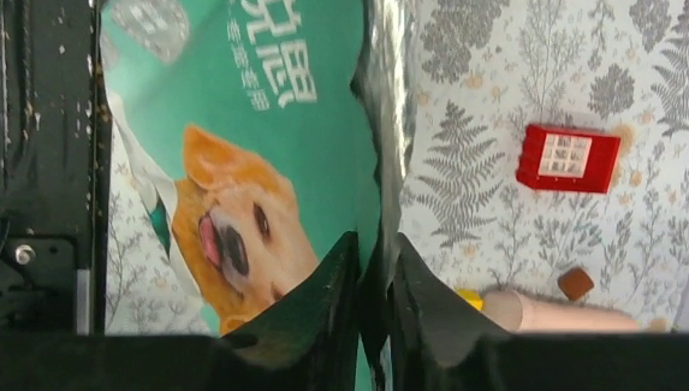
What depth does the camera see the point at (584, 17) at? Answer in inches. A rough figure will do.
20
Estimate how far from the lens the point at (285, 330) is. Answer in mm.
78
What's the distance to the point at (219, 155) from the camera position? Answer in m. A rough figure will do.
0.20
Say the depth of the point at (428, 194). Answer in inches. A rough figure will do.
21
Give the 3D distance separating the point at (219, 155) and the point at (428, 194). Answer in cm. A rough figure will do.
36
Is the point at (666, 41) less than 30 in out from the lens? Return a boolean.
true
